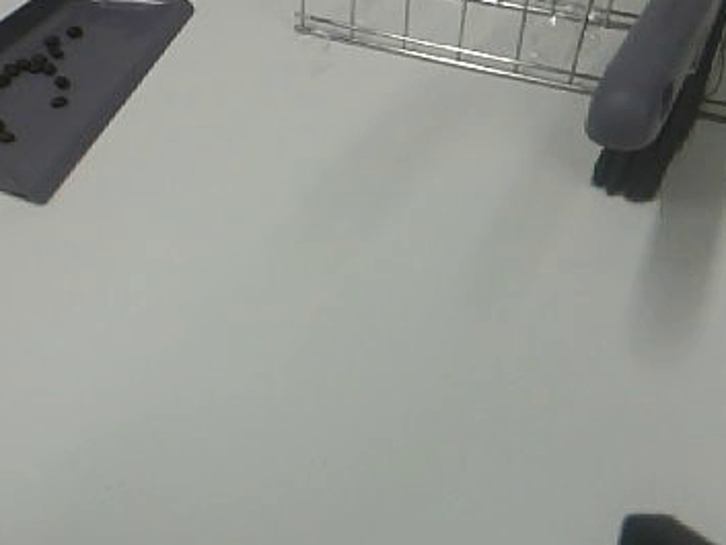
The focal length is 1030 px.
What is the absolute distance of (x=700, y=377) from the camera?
0.483 metres

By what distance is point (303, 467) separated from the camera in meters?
0.440

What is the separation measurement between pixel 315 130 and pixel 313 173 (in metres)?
0.040

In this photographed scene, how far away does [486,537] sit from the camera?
419 millimetres

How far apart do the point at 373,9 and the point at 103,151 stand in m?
0.223

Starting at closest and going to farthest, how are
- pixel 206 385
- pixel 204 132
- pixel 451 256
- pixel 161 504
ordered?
pixel 161 504
pixel 206 385
pixel 451 256
pixel 204 132

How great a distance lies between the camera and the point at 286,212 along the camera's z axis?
0.559 m

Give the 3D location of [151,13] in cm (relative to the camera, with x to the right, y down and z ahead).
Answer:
(-14.3, -17.5, 69.7)

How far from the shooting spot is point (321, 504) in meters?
0.427

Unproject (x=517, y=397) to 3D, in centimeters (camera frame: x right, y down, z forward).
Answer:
(7.0, 5.7, 47.1)

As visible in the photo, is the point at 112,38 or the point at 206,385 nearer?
the point at 206,385

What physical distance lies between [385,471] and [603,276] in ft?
0.541

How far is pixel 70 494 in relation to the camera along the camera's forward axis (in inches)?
16.76

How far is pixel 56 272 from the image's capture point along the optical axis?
1.709ft

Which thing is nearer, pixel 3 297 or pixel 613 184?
pixel 3 297

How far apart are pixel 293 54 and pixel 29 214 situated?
0.688 feet

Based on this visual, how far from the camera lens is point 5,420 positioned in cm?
45.2

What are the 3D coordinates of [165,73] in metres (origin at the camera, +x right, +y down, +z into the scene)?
(-0.125, -0.126, 0.652)

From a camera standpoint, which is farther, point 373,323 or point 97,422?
point 373,323

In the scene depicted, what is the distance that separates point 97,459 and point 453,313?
0.184m

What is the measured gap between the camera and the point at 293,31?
0.687 meters

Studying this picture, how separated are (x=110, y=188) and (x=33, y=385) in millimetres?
143

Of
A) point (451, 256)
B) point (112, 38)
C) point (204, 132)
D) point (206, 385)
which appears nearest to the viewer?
point (206, 385)
